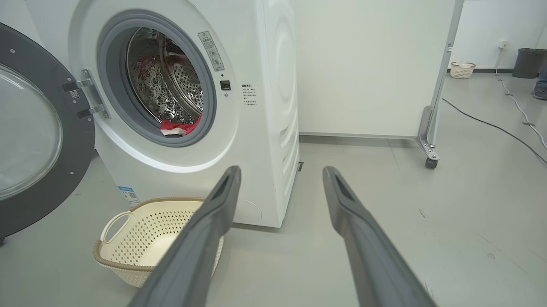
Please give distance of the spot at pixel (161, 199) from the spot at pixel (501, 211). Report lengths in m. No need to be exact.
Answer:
Approximately 1.10 meters.
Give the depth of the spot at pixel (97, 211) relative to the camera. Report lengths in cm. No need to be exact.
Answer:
Approximately 85 centimeters.
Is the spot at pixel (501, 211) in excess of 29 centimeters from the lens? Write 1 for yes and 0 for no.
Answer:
1
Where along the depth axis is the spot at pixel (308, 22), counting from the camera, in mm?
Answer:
Approximately 834 millimeters.
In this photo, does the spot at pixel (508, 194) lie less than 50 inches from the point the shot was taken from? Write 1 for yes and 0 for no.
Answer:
1
